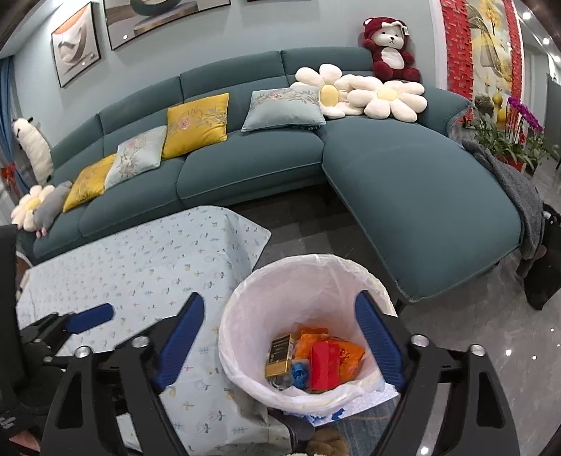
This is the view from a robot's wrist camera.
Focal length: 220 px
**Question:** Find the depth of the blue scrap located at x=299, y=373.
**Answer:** 34.6 cm

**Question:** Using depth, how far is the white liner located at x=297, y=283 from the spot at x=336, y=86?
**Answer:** 136.9 cm

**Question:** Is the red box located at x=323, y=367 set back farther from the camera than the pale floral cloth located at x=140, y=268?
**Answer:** no

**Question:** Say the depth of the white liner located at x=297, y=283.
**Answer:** 39.8 cm

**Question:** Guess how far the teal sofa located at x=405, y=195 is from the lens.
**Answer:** 55.8 cm

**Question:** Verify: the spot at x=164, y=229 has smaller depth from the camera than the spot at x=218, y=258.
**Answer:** no

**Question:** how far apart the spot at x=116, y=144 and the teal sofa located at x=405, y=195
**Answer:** 173.8 cm

